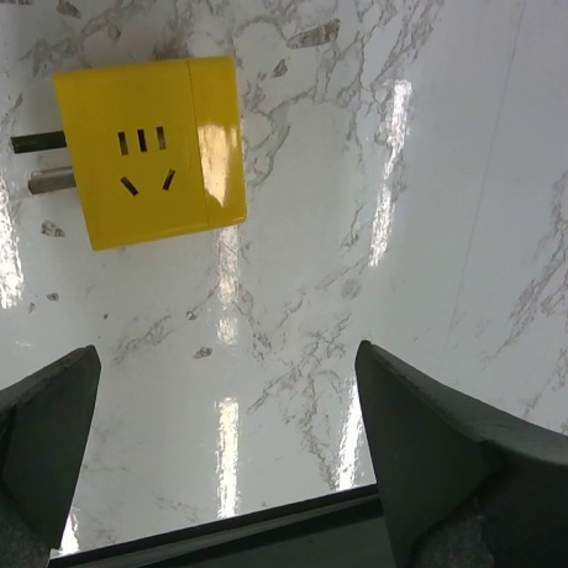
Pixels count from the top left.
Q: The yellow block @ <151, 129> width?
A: 0.057 m wide.
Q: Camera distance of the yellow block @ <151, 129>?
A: Roughly 0.159 m from the viewpoint.
